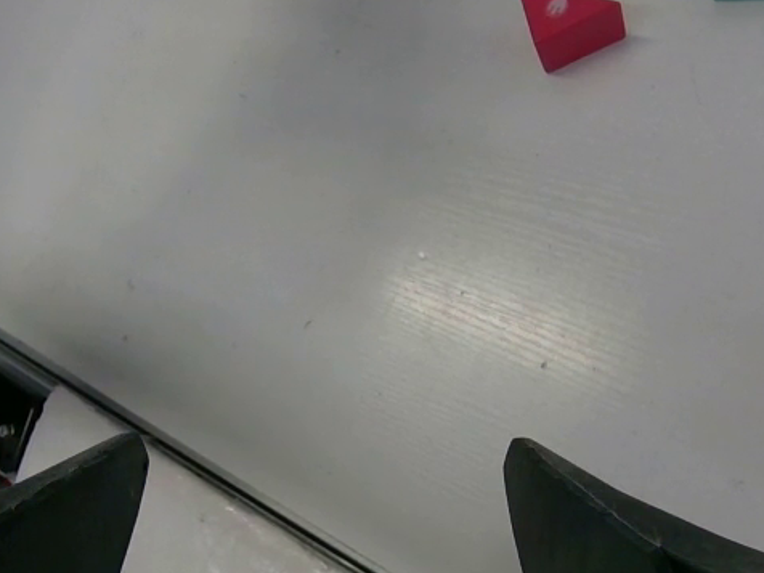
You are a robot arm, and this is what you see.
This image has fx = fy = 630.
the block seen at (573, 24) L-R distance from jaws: Right by 11.5 centimetres.
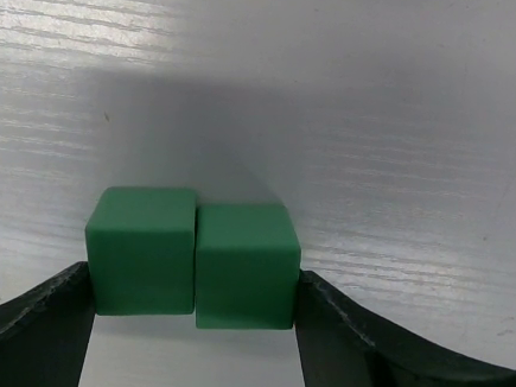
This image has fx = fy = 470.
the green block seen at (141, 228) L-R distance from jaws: Left by 1.2 centimetres.
